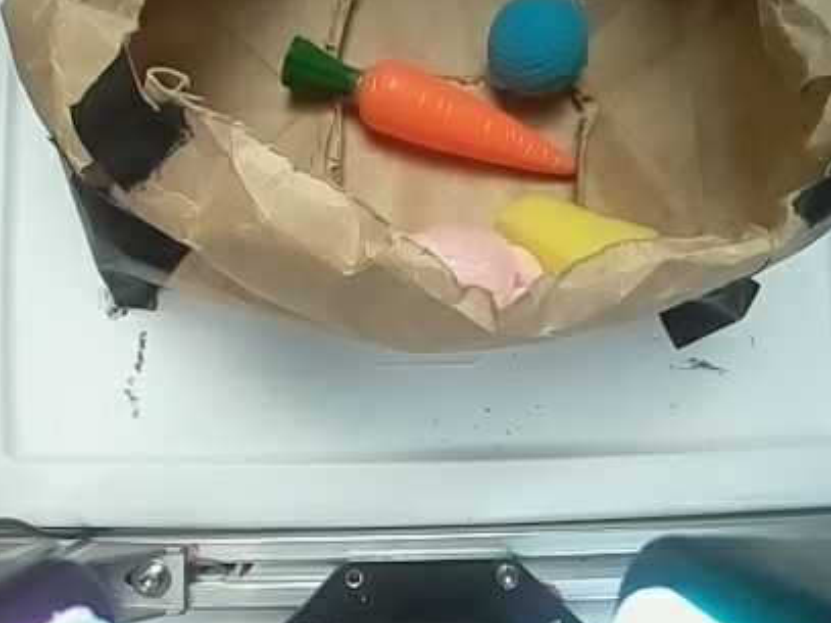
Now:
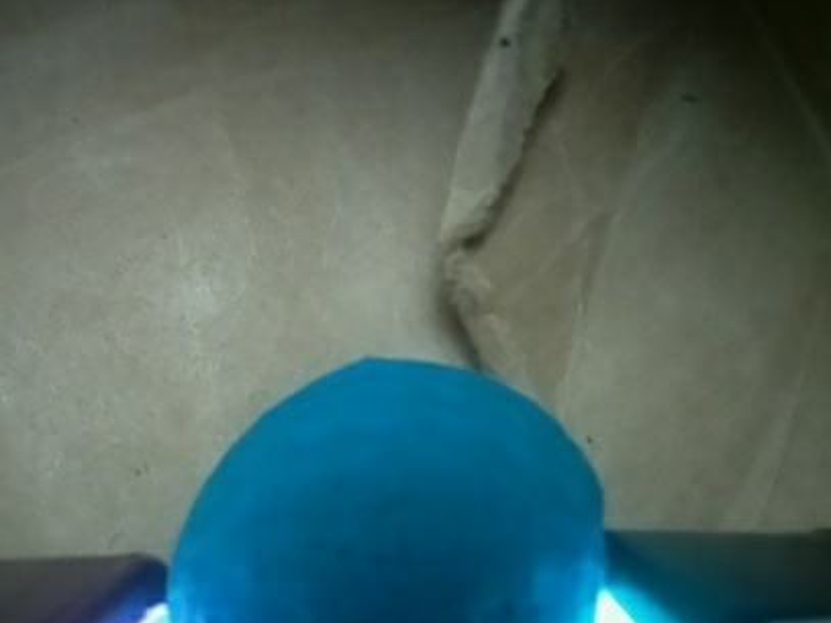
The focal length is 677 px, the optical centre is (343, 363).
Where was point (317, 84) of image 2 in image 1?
out of view
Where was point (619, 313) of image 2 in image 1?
[614, 29]
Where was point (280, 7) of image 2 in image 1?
out of view
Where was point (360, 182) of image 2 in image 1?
out of view
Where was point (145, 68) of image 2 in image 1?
out of view
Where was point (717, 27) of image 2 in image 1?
out of view
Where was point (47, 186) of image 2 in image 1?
out of view
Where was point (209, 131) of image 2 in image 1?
out of view
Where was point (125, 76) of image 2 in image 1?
out of view
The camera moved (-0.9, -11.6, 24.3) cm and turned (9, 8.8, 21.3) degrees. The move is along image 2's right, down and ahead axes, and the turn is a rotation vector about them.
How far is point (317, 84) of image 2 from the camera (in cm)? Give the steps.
Same point in image 1: out of view, so can't triangulate
Estimated depth ~ 7.4 cm
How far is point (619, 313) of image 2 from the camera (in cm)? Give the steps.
Same point in image 1: (614, 29)
Lens distortion: too large to triangulate
Estimated depth ~ 6.9 cm
